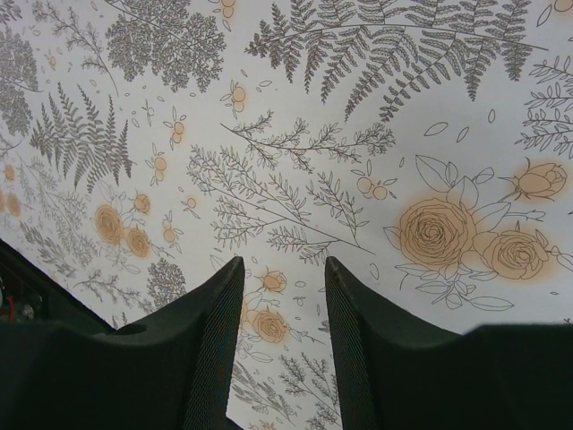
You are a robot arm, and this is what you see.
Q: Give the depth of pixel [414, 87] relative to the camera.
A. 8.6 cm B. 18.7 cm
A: B. 18.7 cm
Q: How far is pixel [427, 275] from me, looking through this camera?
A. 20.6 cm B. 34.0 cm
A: A. 20.6 cm
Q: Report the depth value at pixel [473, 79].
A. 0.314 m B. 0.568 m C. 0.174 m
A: C. 0.174 m
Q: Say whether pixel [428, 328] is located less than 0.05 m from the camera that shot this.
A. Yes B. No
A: B. No
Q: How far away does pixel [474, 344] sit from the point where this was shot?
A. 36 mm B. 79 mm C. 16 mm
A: A. 36 mm
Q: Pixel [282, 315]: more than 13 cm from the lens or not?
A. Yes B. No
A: A. Yes
